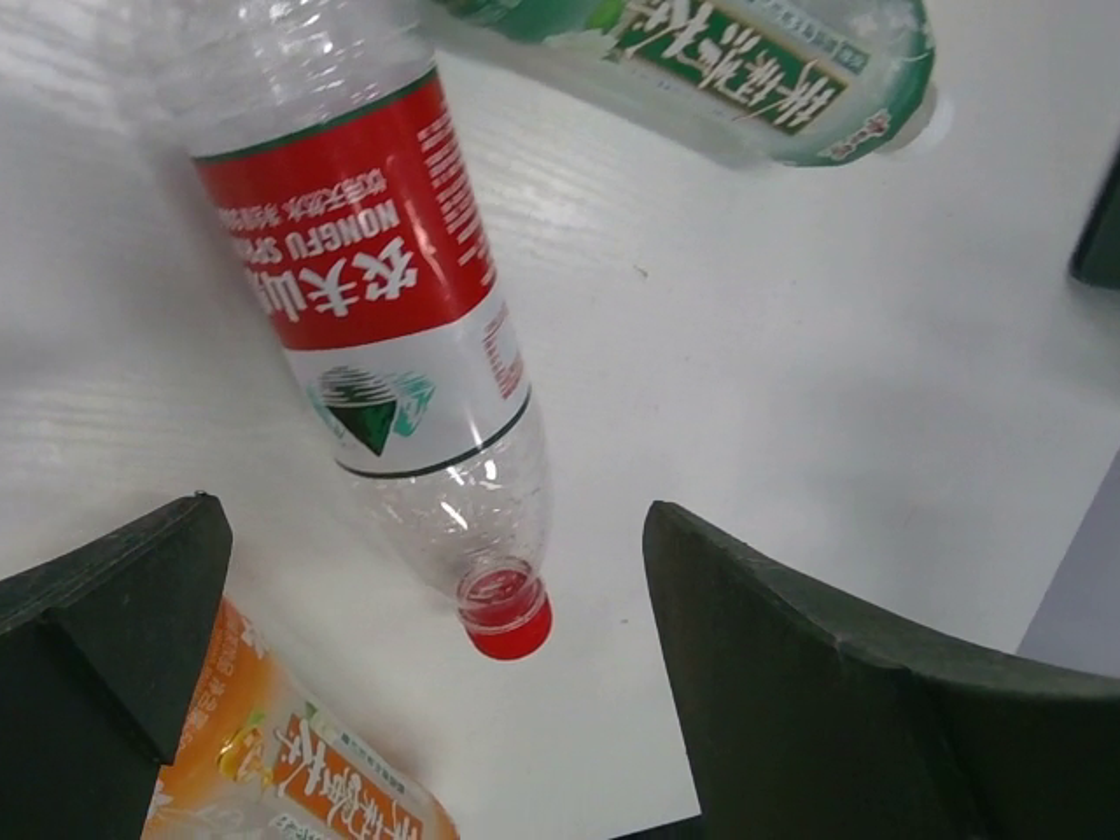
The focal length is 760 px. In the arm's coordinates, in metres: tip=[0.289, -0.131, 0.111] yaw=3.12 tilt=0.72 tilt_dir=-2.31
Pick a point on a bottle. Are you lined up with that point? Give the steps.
Bottle: pixel (294, 79)
Where the gripper would land if lowered straight down: (322, 417)
Offset right in the picture: about -0.008 m
Offset up in the picture: about 0.080 m
Picture right, in the arm's axes = (cos(yaw), sin(yaw)) = (cos(3.12), sin(3.12)) = (-1.000, 0.022)
Picture up, in the arm's axes = (-sin(yaw), cos(yaw)) = (-0.022, -1.000)
Move = offset right * picture right + offset up * picture up = -0.008 * (-1.000, 0.022) + 0.080 * (-0.022, -1.000) = (0.006, -0.080) m
New position = tip + move = (0.289, -0.131) + (0.006, -0.080) = (0.295, -0.211) m
Distance to move = sqrt(0.006^2 + (-0.080)^2) = 0.080 m
Lined up (within 0.02 m)? 0.080 >= 0.02, so no
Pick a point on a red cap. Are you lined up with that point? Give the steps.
Red cap: pixel (510, 622)
Where the gripper would land if lowered straight down: (322, 417)
Offset right in the picture: about 0.064 m
Offset up in the picture: about -0.088 m
Picture right, in the arm's axes = (cos(yaw), sin(yaw)) = (cos(3.12), sin(3.12)) = (-1.000, 0.022)
Picture up, in the arm's axes = (-sin(yaw), cos(yaw)) = (-0.022, -1.000)
Move = offset right * picture right + offset up * picture up = 0.064 * (-1.000, 0.022) + (-0.088) * (-0.022, -1.000) = (-0.062, 0.089) m
New position = tip + move = (0.289, -0.131) + (-0.062, 0.089) = (0.227, -0.042) m
Distance to move = sqrt((-0.062)^2 + 0.089^2) = 0.108 m
Lined up (within 0.02 m)? 0.108 >= 0.02, so no
